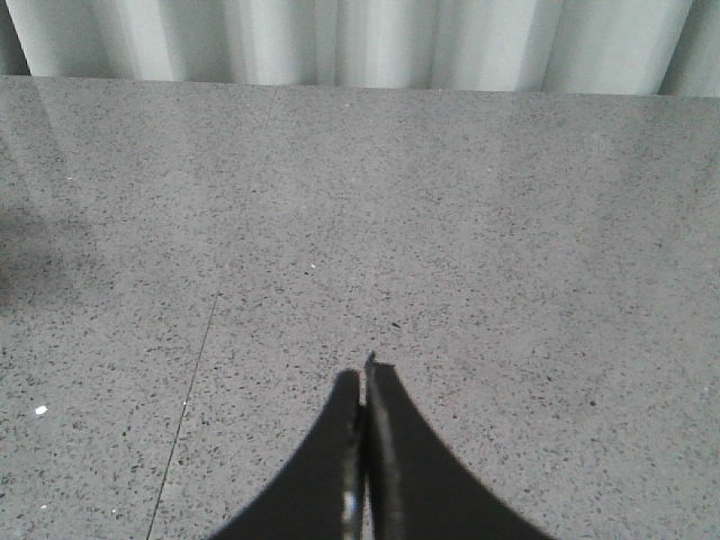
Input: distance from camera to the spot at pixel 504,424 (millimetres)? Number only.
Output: 316
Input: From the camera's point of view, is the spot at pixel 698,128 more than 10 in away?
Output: Yes.
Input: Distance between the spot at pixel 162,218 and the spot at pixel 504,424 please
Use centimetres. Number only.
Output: 30.1
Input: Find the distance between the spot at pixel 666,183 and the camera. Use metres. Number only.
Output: 0.507
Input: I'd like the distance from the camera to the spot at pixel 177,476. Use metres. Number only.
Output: 0.287
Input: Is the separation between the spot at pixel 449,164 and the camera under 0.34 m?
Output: No.
